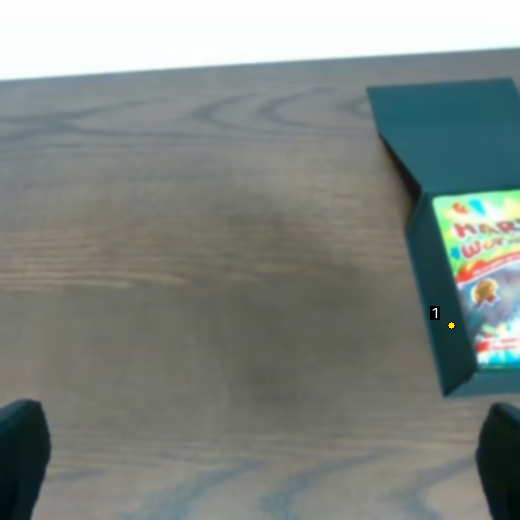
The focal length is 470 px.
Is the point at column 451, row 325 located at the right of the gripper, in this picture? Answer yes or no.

Yes

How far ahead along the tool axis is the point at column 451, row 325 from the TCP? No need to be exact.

28 centimetres

